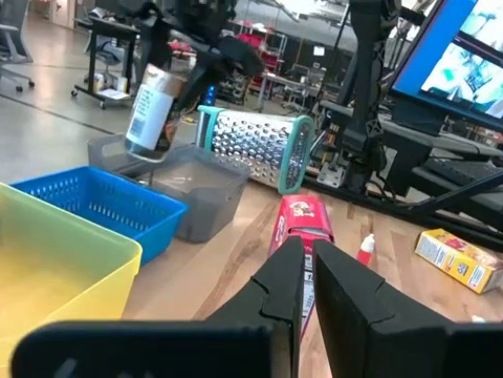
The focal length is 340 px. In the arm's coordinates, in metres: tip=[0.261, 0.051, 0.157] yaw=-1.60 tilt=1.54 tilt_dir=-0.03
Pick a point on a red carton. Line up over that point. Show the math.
Red carton: at (303, 222)
Spot straight below the gripper: below the picture
Offset right in the picture ≈ 0.028 m
Offset up in the picture ≈ 0.166 m
Picture right, in the arm's axes = (cos(yaw), sin(yaw)) = (cos(-1.60), sin(-1.60)) = (-0.029, -1.000)
Picture up, in the arm's axes = (-sin(yaw), cos(yaw)) = (1.000, -0.029)
Move = offset right · picture right + offset up · picture up = 0.028 · (-0.029, -1.000) + 0.166 · (1.000, -0.029) = (0.165, -0.033) m
Target = tip + move = (0.261, 0.051) + (0.165, -0.033) = (0.426, 0.018) m
Distance to move = √(0.165² + (-0.033)²) = 0.168 m
Lined up to begin with (within 0.02 m)? 0.168 ≥ 0.02, so no
